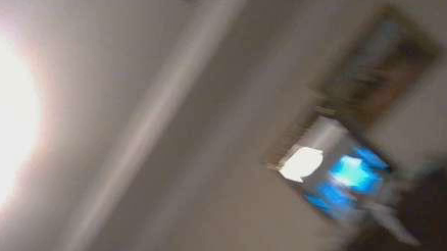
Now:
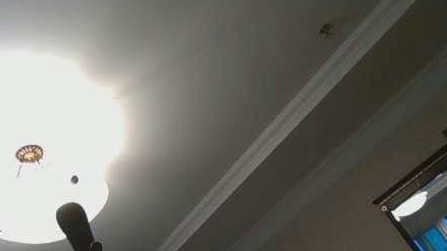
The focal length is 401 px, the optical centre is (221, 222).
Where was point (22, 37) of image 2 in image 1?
out of view
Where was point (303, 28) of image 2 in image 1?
out of view
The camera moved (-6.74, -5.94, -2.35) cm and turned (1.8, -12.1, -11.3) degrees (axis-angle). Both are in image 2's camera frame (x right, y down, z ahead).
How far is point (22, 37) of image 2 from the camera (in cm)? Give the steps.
Same point in image 1: out of view, so can't triangulate
Estimated depth ≈ 155.0 cm
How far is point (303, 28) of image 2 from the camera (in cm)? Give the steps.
Same point in image 1: out of view, so can't triangulate
Estimated depth ≈ 231.9 cm
